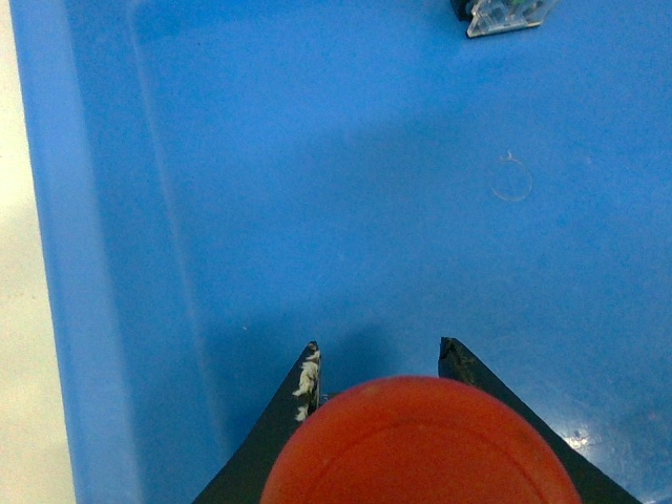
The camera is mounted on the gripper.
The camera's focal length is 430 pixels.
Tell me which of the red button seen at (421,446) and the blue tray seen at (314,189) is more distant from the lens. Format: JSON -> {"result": "blue tray"}
